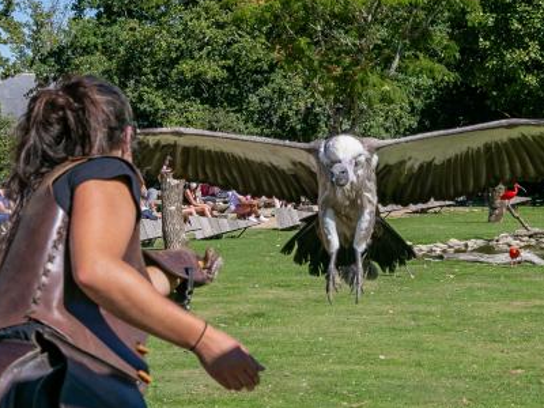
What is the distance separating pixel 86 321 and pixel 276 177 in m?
6.45

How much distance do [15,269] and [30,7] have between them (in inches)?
2088

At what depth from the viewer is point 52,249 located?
3541 mm

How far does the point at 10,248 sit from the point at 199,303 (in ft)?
47.1

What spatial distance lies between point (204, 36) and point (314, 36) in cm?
280

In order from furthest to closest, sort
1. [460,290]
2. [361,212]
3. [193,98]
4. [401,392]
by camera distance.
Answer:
[193,98], [460,290], [401,392], [361,212]

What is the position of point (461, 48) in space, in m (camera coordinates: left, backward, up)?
(-6.56, -47.87, 5.39)

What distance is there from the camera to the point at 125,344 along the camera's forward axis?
362cm

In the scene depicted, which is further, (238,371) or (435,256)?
(435,256)

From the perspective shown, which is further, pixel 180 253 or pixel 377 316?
pixel 377 316

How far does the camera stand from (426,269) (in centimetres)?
2257

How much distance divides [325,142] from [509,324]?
7547mm

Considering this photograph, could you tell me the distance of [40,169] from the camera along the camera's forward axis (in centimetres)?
375

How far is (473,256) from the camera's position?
2410 centimetres

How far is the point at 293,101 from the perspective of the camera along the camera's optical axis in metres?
39.2

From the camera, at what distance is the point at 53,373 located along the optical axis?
3370 millimetres

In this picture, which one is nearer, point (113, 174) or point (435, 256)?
point (113, 174)

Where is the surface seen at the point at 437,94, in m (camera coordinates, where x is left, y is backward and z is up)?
(-6.29, -52.71, 4.17)

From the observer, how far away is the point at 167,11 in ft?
121

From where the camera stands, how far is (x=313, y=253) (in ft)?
32.2

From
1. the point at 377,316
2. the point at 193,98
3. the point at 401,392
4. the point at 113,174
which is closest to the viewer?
the point at 113,174

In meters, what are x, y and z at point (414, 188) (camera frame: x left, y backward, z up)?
(-1.02, -9.90, 0.11)

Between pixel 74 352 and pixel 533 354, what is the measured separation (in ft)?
34.1
